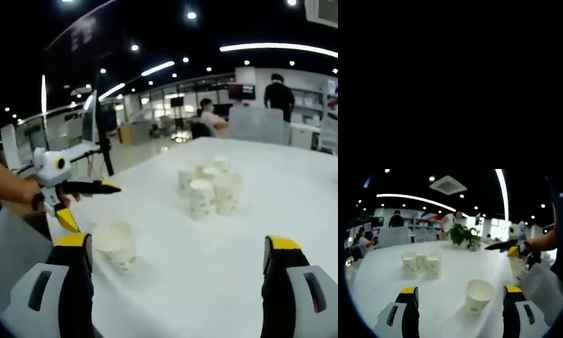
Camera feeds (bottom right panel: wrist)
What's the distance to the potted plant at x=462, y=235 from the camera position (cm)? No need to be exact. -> 78 cm
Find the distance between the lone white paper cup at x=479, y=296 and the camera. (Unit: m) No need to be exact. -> 0.13 m
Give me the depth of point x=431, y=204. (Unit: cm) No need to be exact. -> 450 cm
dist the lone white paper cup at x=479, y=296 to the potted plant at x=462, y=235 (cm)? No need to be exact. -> 72 cm
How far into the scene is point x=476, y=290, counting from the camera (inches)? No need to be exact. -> 6 in
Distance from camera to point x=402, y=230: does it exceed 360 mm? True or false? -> true
